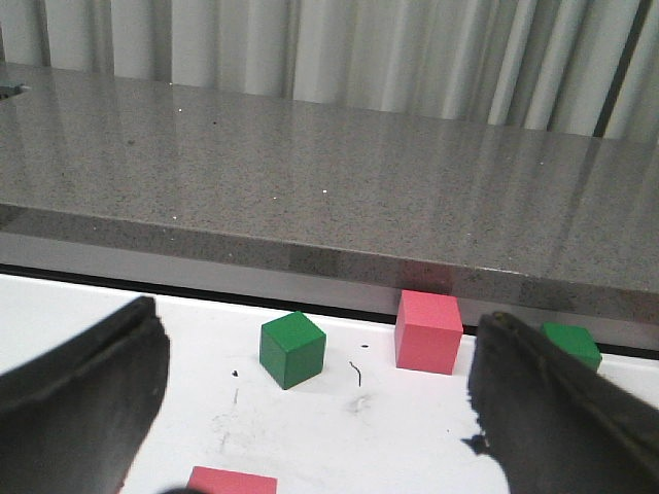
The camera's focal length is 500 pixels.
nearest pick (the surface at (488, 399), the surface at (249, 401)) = the surface at (488, 399)
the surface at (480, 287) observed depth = 22.5 inches
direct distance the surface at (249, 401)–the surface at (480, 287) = 11.0 inches
